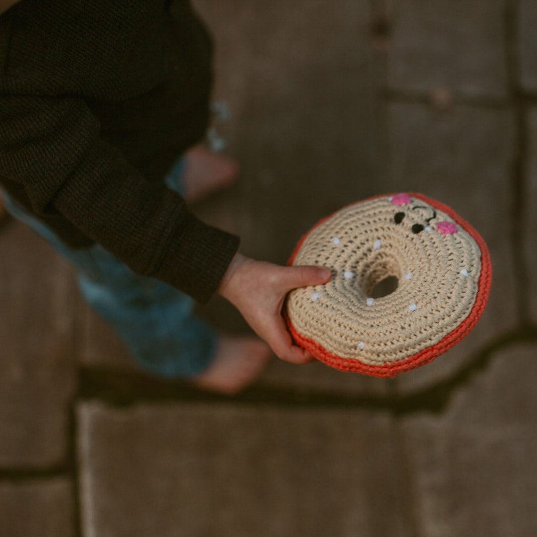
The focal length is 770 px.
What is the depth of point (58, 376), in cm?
81.8
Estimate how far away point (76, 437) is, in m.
0.797
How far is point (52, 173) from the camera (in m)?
0.508
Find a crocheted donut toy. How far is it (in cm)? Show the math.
Location: (385, 256)
Endpoints: (291, 333), (482, 238)
Size in the image = sqrt((482 - 291)^2 + (333 - 238)^2) = 213 px
Physical size ≈ 14.5 cm
Distance from the camera = focal length * physical size / size in the image = 770 * 14.5 / 213 = 52.4 cm
